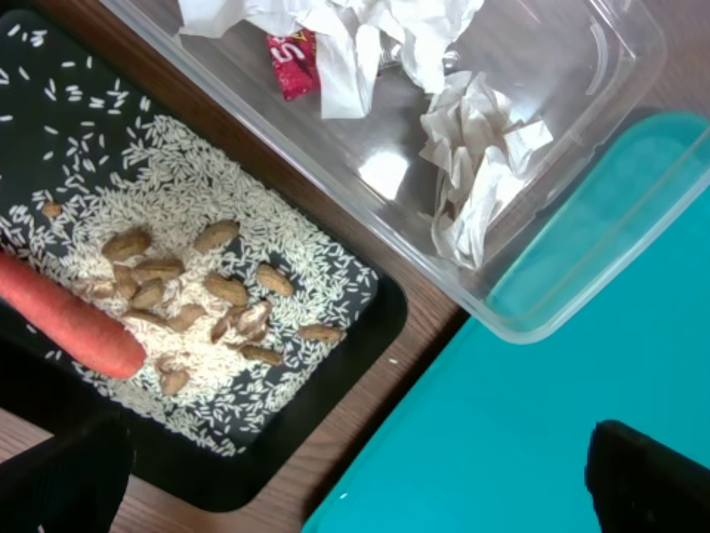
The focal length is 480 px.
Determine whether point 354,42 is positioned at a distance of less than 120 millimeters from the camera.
no

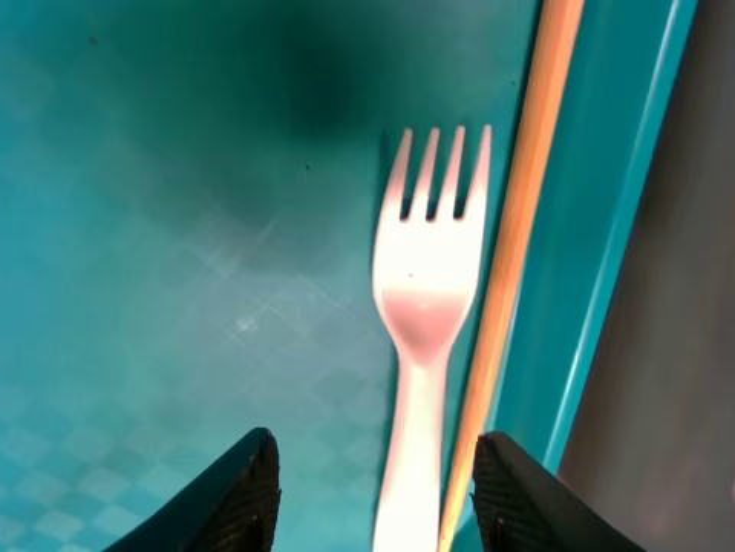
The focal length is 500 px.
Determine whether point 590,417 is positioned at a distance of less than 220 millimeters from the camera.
yes

